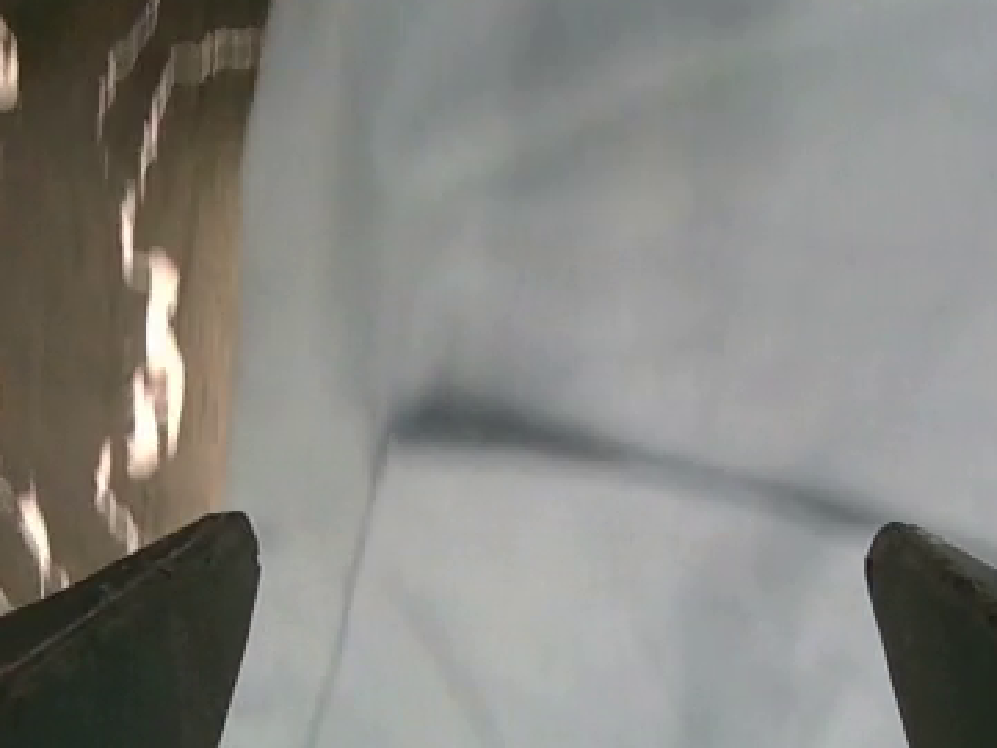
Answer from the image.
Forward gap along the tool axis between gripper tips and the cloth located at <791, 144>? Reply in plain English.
Moving straight along its axis, the tool tip reaches the level of the cloth located at <791, 144> after 0.127 meters.
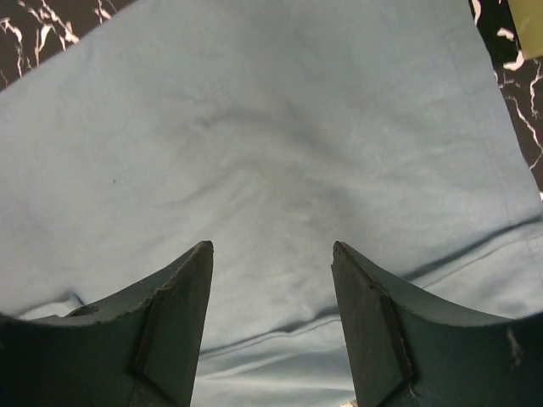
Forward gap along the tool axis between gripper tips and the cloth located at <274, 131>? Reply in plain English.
Moving straight along its axis, the tool tip reaches the level of the cloth located at <274, 131> after 0.132 meters.
